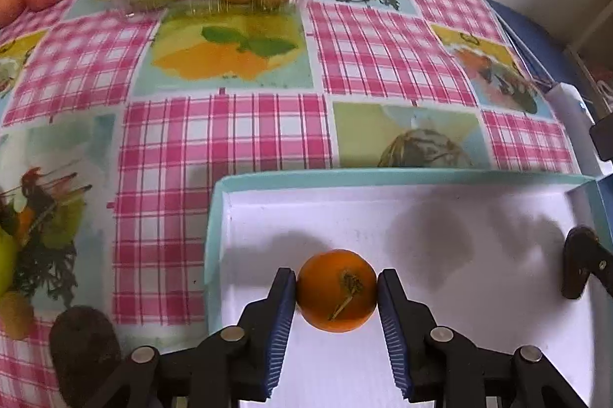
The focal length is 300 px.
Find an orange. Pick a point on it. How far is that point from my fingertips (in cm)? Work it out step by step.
Where the fingertips would meet: at (332, 275), depth ≈ 13.1 cm
Orange: at (336, 290), depth ≈ 10.7 cm
Ahead = object depth - fingertip depth = 10.7 - 13.1 = -2.4 cm
Right of the fingertips ≈ 0.2 cm
Down from the fingertips ≈ -0.1 cm
Distance = sqrt(ahead^2 + right^2 + down^2) = sqrt((-2.4)^2 + 0.2^2 + (-0.1)^2) = 2.4 cm
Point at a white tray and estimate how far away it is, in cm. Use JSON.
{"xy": [476, 225], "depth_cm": 18.0}
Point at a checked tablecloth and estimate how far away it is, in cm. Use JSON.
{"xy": [224, 141], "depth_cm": 15.7}
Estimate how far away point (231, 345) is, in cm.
6.7
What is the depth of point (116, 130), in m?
0.143
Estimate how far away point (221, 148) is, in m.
0.156
